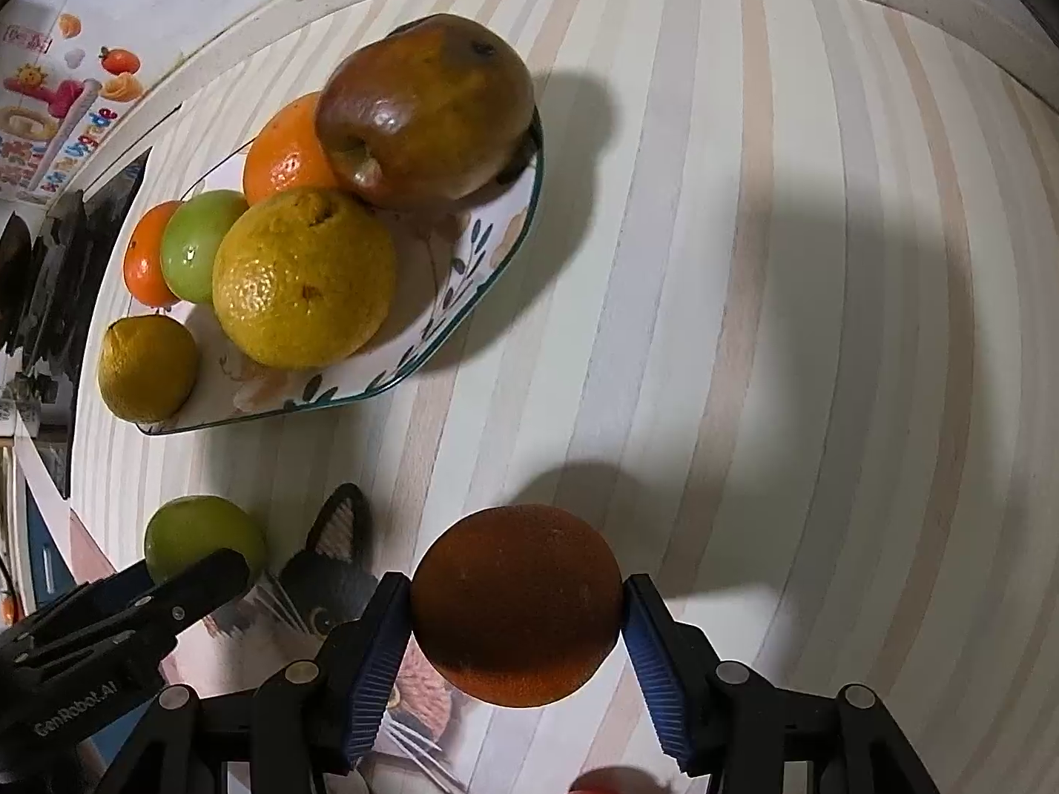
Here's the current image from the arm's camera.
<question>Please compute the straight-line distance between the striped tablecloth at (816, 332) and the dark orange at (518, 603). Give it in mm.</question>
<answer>116 mm</answer>
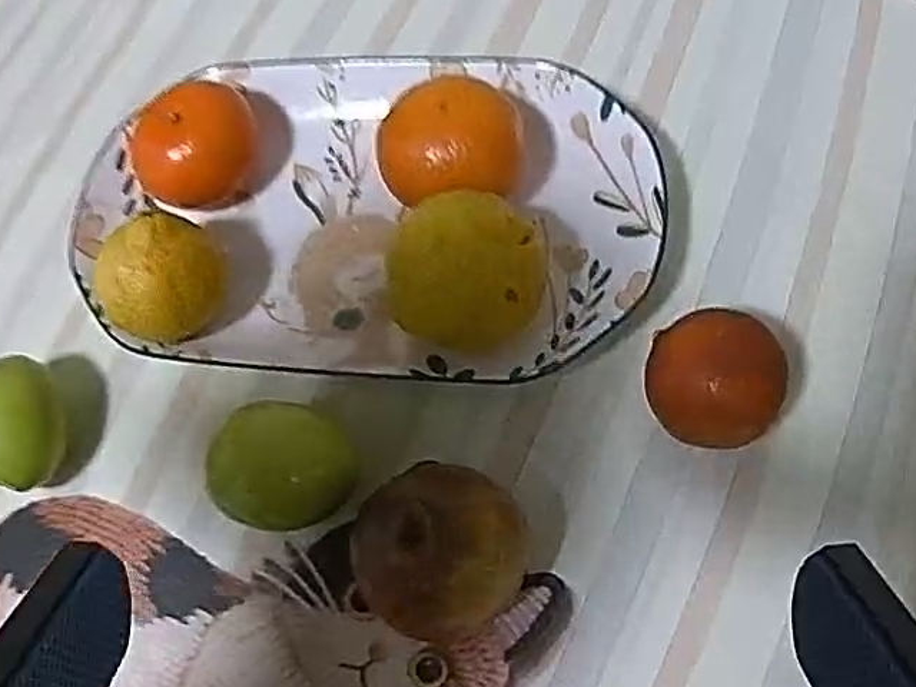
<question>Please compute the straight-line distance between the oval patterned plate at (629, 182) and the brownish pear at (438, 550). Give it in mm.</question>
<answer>178 mm</answer>
